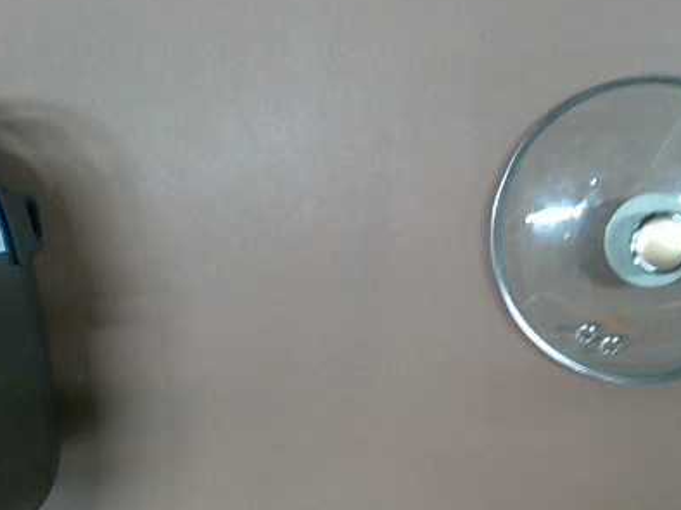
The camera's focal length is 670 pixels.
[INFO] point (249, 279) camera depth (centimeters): 59
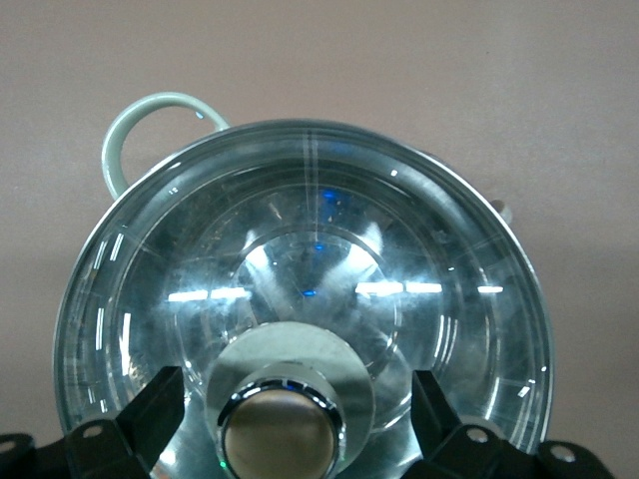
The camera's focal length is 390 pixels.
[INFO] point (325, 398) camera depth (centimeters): 13
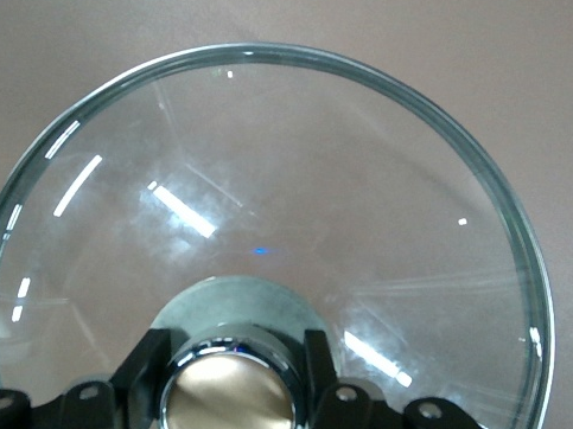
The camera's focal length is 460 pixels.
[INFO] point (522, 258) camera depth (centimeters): 19
